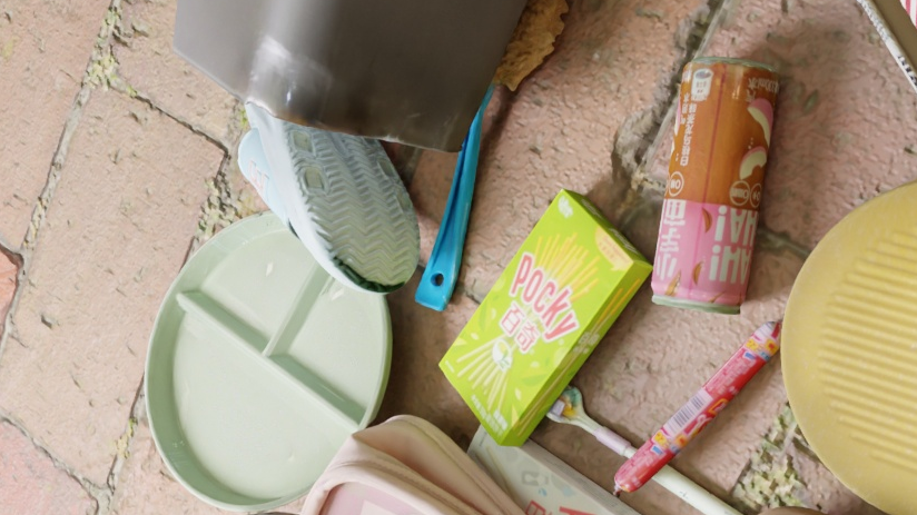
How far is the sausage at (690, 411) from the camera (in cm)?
63.0
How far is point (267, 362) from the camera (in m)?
0.756
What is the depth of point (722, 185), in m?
0.585
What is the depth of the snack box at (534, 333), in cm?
67.5
